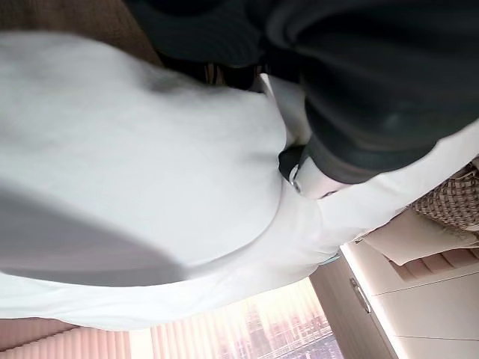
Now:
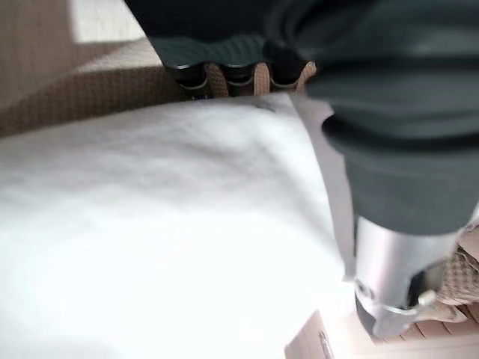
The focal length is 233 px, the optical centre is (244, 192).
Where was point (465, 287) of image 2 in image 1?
out of view
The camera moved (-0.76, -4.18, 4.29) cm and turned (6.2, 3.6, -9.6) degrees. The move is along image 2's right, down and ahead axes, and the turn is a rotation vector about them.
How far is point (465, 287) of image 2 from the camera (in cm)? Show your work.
In image 1: out of view, so can't triangulate
Estimated depth: about 91.6 cm
